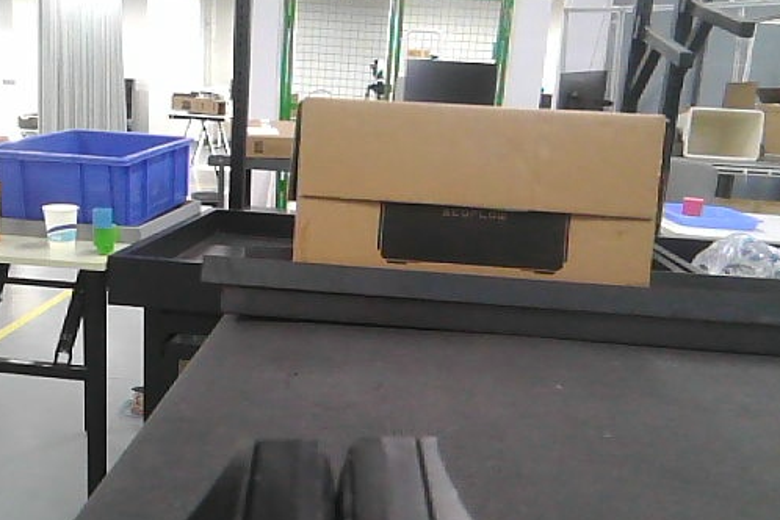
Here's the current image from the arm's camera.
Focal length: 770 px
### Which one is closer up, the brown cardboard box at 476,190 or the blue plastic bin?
the brown cardboard box

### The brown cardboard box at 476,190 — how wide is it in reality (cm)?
Best guess: 22 centimeters.

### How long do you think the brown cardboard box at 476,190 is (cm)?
I'd guess 47 centimeters.

